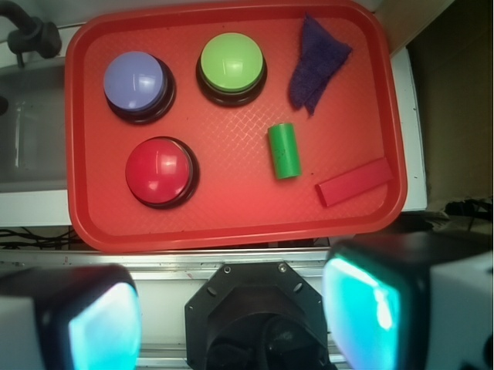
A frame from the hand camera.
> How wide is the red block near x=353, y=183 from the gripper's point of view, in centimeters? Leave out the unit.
3.0
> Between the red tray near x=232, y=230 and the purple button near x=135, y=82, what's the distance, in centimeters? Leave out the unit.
20.3
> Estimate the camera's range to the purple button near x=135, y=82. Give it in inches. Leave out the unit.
11.0
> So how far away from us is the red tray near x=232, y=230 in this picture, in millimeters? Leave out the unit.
302
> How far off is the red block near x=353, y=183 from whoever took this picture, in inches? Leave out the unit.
11.9
